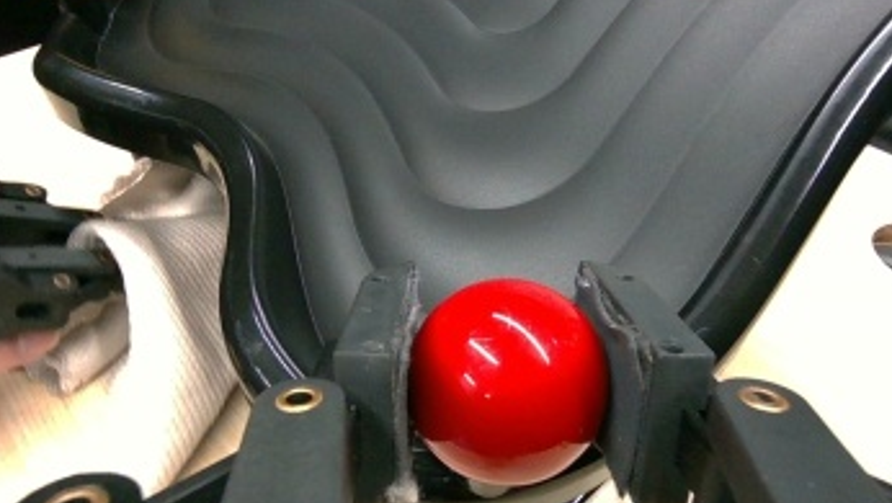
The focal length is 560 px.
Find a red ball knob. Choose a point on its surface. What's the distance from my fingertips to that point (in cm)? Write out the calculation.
Where the fingertips would meet: at (492, 308), depth ≈ 11.2 cm
Red ball knob: at (506, 377), depth ≈ 7.6 cm
Ahead = object depth - fingertip depth = 7.6 - 11.2 = -3.6 cm
Right of the fingertips ≈ -0.1 cm
Down from the fingertips ≈ 0.7 cm
Distance = √(ahead² + right² + down²) = √((-3.6)² + (-0.1)² + 0.7²) = 3.7 cm
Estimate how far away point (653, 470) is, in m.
0.07
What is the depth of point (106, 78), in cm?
19.0
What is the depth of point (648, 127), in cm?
12.6
